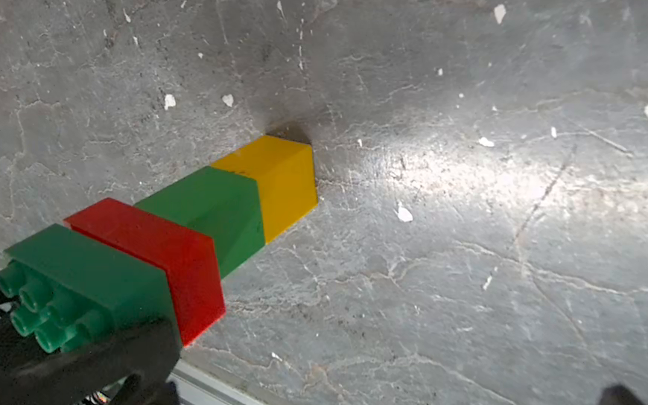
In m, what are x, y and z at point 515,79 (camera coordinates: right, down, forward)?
(0.071, -0.042, 0.172)

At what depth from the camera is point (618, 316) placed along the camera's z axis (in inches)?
7.38

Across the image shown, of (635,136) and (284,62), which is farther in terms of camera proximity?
(284,62)

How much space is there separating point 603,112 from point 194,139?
22.6 cm

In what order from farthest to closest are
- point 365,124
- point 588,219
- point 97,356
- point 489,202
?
point 365,124 > point 489,202 > point 588,219 > point 97,356

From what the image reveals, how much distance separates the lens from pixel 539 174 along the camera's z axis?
0.183m

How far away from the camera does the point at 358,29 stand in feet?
0.674

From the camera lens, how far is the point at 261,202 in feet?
0.763

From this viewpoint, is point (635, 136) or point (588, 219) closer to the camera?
point (635, 136)

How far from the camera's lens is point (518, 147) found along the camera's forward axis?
7.22 inches

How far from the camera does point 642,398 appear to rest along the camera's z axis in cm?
19.6

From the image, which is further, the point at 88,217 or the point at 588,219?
the point at 88,217

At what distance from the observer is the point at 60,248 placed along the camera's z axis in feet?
0.646

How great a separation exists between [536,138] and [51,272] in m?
0.172

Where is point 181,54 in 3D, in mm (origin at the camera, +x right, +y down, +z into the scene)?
(-78, -78, 284)

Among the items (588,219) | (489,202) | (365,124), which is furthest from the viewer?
(365,124)

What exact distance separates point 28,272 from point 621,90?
0.683 ft

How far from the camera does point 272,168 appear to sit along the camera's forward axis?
0.235m

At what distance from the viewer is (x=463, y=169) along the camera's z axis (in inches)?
7.98

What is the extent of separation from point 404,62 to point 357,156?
0.052m

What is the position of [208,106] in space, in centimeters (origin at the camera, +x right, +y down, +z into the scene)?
(-6.3, -5.2, 28.8)

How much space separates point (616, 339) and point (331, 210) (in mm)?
139
